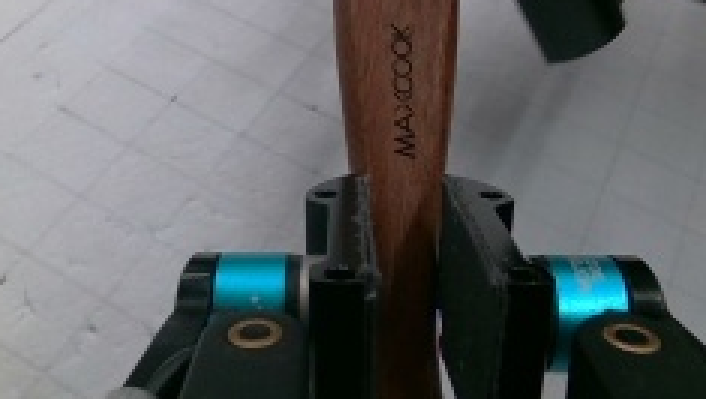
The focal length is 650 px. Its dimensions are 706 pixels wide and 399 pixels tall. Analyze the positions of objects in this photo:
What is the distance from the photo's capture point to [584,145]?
7.71 inches

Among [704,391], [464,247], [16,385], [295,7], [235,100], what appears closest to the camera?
[704,391]

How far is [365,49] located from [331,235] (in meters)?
0.035

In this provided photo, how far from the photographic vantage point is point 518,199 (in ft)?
0.595

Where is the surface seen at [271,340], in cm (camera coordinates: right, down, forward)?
(-0.9, 1.5, 6.8)

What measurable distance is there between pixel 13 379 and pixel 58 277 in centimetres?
2.5

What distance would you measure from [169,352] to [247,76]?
0.134m

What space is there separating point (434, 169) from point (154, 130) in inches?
4.11

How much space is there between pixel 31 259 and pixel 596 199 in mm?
149

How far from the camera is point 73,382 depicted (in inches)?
5.50

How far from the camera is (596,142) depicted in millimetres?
197

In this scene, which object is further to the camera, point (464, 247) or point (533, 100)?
point (533, 100)

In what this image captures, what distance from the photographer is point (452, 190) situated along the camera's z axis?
0.098 meters

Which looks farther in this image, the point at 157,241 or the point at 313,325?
the point at 157,241

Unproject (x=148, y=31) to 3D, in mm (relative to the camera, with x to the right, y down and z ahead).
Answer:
(-63, -52, 201)

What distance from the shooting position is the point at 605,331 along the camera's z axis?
71 millimetres

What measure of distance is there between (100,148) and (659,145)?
163 millimetres

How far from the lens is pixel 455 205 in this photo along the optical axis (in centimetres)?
9.3

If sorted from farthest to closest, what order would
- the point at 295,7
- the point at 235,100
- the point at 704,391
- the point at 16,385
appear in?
the point at 295,7, the point at 235,100, the point at 16,385, the point at 704,391

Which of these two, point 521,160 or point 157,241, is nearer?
point 157,241

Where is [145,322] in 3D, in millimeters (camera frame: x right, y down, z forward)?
(-48, 28, 149)

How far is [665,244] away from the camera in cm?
17.9

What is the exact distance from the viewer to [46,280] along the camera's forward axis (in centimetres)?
15.2
